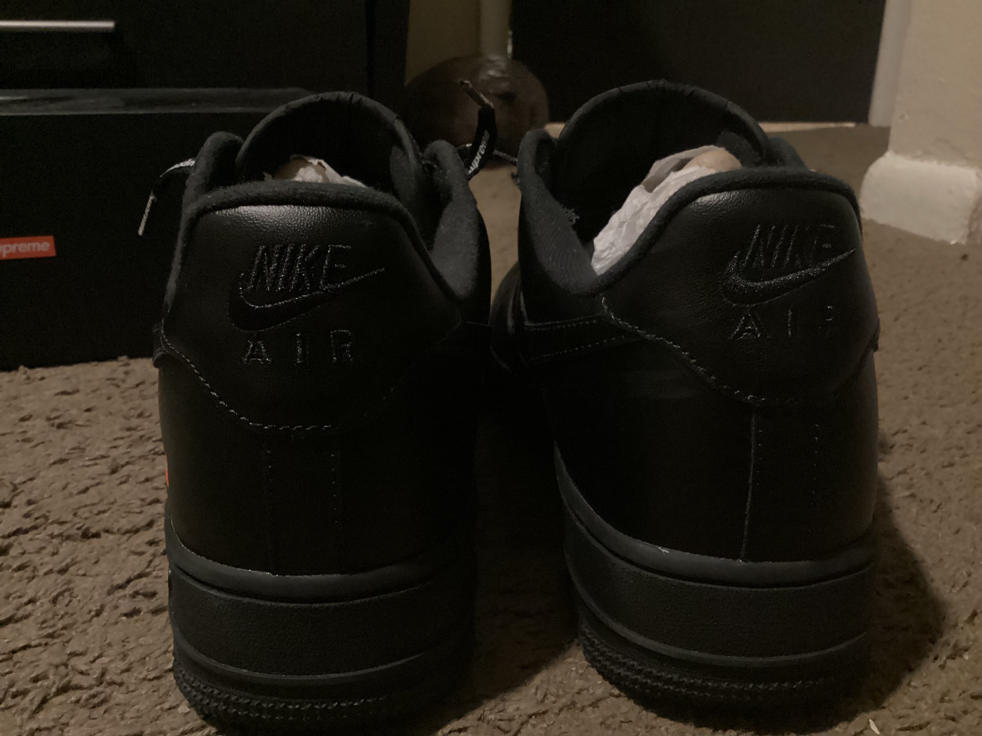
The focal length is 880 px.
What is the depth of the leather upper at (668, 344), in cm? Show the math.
Endpoints: (683, 86), (683, 553)
Real size ≈ 17.3 cm
Size in the image = 553 - 86 = 467 px
Depth = focal length · real size / size in the image = 880 · 17.3 / 467 = 32.6 cm
